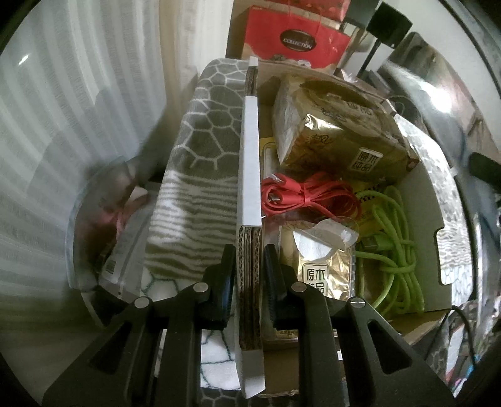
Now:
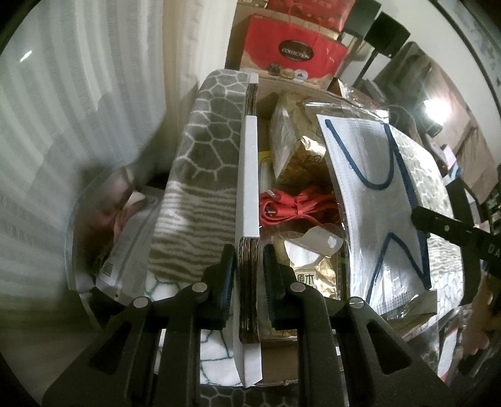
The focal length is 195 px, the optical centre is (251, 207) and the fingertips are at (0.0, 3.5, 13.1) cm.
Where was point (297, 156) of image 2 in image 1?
[302, 137]
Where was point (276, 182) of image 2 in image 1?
[280, 168]
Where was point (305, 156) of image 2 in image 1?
[311, 136]
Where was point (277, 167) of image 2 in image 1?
[281, 152]
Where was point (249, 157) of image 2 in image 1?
[248, 137]
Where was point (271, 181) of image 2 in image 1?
[275, 168]
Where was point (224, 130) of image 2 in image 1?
[224, 118]
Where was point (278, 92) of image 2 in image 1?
[279, 75]
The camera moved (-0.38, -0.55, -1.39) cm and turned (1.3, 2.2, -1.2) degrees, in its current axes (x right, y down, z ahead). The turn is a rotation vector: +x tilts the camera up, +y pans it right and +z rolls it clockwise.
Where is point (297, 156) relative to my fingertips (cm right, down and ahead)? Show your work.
Match in image 1: (302, 137)
Lens distortion: too large to triangulate
Estimated depth: about 14.6 cm
Right of the camera: about 3.6 cm
Down from the camera: about -4.0 cm
From the fingertips = (right, down, depth) - fingertips = (3.6, -4.0, 14.6) - (0.0, 3.5, 13.1) = (3.6, -7.5, 1.5) cm
Between the fingers? no
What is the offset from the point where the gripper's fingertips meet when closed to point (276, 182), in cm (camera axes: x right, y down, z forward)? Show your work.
Match in image 1: (280, 168)
Lens distortion: small
With the camera's turn undone = (280, 168) rotated by (-1.3, -2.2, 1.2) degrees = (273, 173)
Shift in y = 173 - 182 = -9 px, too small to triangulate
Estimated depth: about 17.7 cm
Right of the camera = (x - centre x) * depth / focal length = (276 - 251) * 17.7 / 195 = 2.3 cm
Down from the camera = (y - centre y) * depth / focal length = (182 - 207) * 17.7 / 195 = -2.3 cm
From the fingertips = (right, down, depth) - fingertips = (2.3, -2.3, 17.7) - (0.0, 3.5, 13.1) = (2.3, -5.8, 4.6) cm
Between the fingers? no
